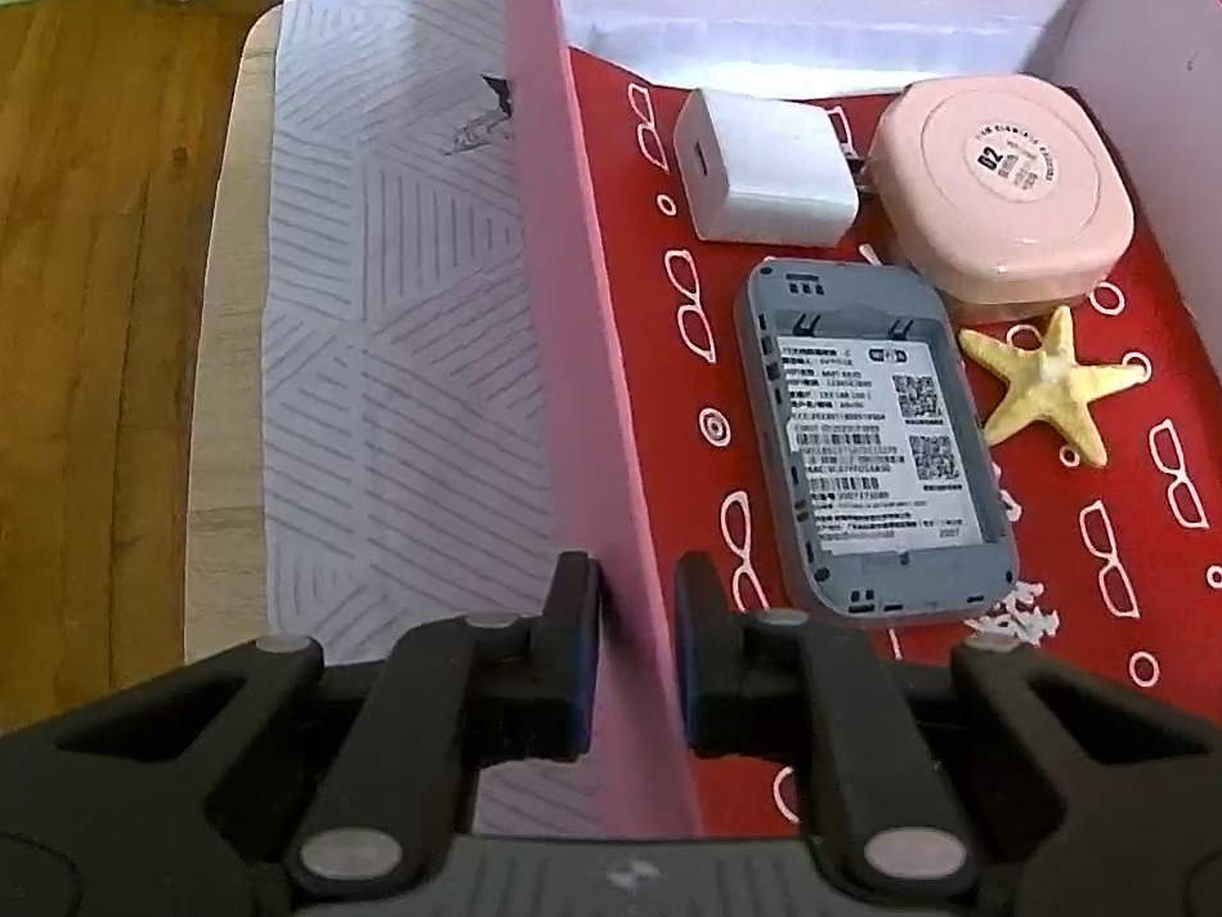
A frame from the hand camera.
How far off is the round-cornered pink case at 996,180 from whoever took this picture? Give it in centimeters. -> 26.2 centimeters
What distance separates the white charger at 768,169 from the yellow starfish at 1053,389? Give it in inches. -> 3.9 inches
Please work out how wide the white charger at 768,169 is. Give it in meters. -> 0.049 meters
